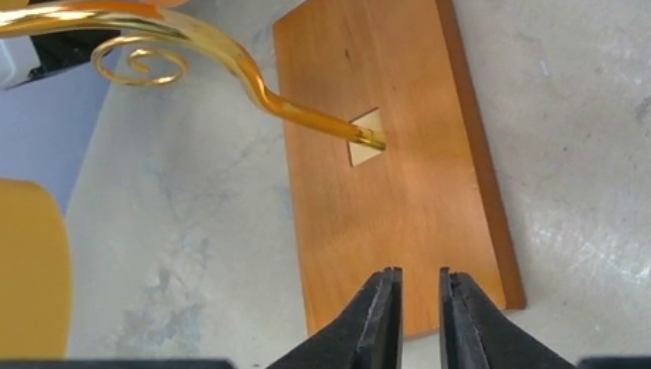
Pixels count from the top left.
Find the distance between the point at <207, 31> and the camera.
approx. 22.7 centimeters
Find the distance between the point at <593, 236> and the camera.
approx. 25.3 centimeters
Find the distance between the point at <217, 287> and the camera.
approx. 43.4 centimeters
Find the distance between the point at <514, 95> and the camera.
approx. 29.2 centimeters
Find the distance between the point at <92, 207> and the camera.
approx. 57.7 centimeters
